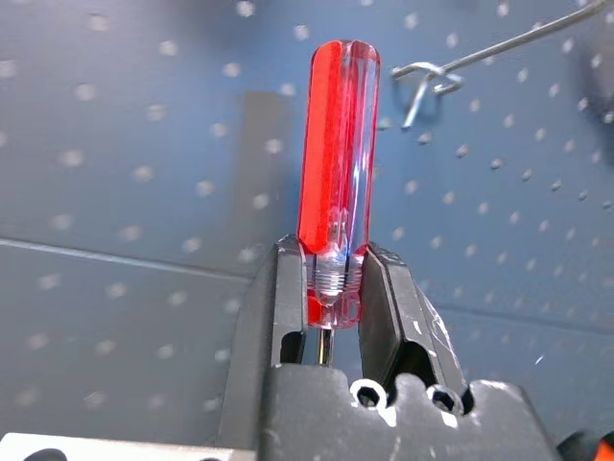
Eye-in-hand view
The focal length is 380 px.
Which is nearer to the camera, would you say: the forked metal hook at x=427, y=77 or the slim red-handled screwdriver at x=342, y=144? It looks like the slim red-handled screwdriver is nearer.
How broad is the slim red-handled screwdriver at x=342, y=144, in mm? Close to 22 mm.
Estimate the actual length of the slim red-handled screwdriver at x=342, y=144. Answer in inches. close to 3.4 in
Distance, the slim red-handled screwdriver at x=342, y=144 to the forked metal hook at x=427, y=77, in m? Somewhere around 0.102 m.
